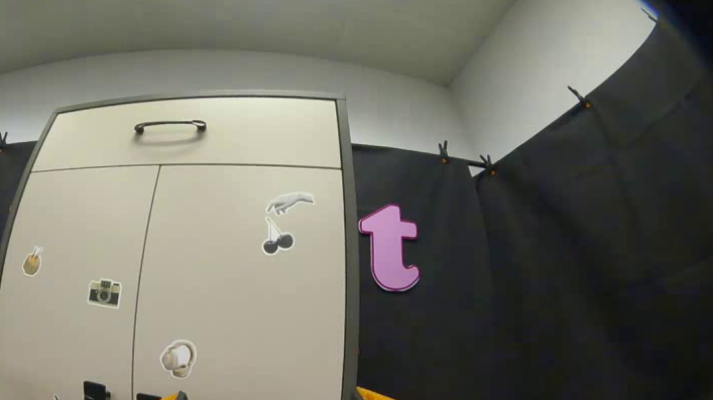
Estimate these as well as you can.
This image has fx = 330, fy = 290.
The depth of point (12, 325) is 8 inches.
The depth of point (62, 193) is 13 inches.
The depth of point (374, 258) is 35 inches.
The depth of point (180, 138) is 17 inches.
